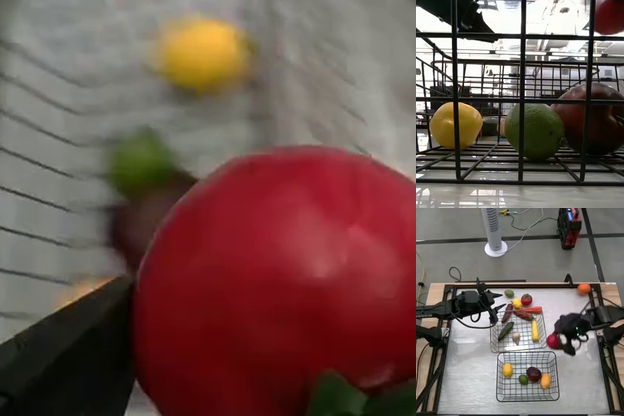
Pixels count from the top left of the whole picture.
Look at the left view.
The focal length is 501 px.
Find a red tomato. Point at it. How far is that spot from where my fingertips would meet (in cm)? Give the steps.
Where the fingertips would meet: at (303, 296), depth ≈ 10.9 cm
Red tomato: at (313, 301), depth ≈ 7.4 cm
Ahead = object depth - fingertip depth = 7.4 - 10.9 = -3.5 cm
Right of the fingertips ≈ -0.2 cm
Down from the fingertips ≈ -0.5 cm
Total distance = √(ahead² + right² + down²) = √((-3.5)² + (-0.2)² + (-0.5)²) = 3.5 cm
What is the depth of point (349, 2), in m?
0.386
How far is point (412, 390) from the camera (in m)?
0.076
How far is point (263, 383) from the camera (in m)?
0.076
